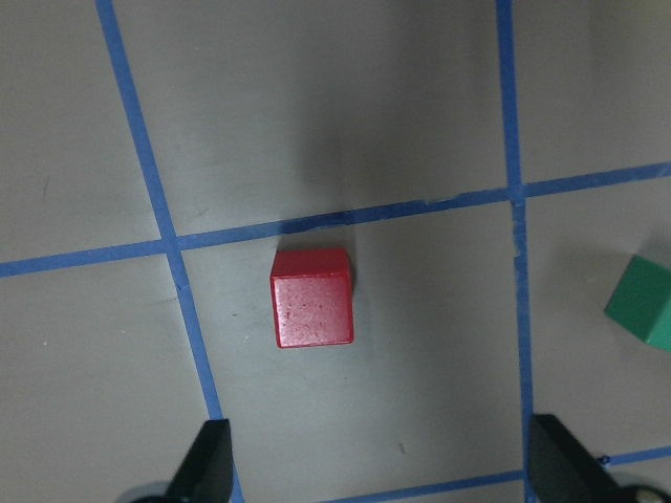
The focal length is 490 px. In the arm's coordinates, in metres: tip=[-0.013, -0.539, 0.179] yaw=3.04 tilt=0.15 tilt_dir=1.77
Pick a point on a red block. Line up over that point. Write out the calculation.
Red block: at (310, 280)
Spot straight below the gripper: (349, 292)
Gap right in the picture ≈ -0.023 m
Gap up in the picture ≈ 0.008 m
Picture right, in the arm's axes = (cos(yaw), sin(yaw)) = (cos(3.04), sin(3.04)) = (-0.995, 0.101)
Picture up, in the arm's axes = (-sin(yaw), cos(yaw)) = (-0.101, -0.995)
Move = gap right × picture right + gap up × picture up = -0.023 × (-0.995, 0.101) + 0.008 × (-0.101, -0.995) = (0.022, -0.010) m
Target = tip + move = (-0.013, -0.539) + (0.022, -0.010) = (0.009, -0.549) m
Distance to move = √(0.022² + (-0.010)²) = 0.024 m
Already lined up (within 0.02 m)? 0.024 ≥ 0.02, so no
